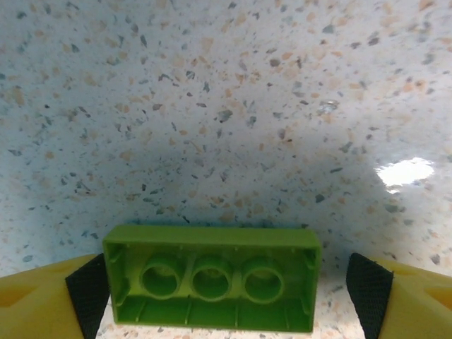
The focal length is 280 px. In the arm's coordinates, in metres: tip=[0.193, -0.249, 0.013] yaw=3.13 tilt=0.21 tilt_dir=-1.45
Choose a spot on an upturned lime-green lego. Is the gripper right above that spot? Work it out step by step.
Upturned lime-green lego: at (210, 286)
Spot straight below the gripper: (229, 270)
Offset right in the picture ≈ -0.006 m
Offset up in the picture ≈ -0.002 m
Picture right, in the arm's axes = (cos(yaw), sin(yaw)) = (cos(3.13), sin(3.13)) = (-1.000, 0.012)
Picture up, in the arm's axes = (-sin(yaw), cos(yaw)) = (-0.012, -1.000)
Move = offset right · picture right + offset up · picture up = -0.006 · (-1.000, 0.012) + (-0.002) · (-0.012, -1.000) = (0.006, 0.002) m
Goal = tip + move = (0.193, -0.249) + (0.006, 0.002) = (0.199, -0.247) m
Distance to move = √(0.006² + 0.002²) = 0.006 m
Lined up (within 0.02 m)? 0.006 < 0.02, so yes
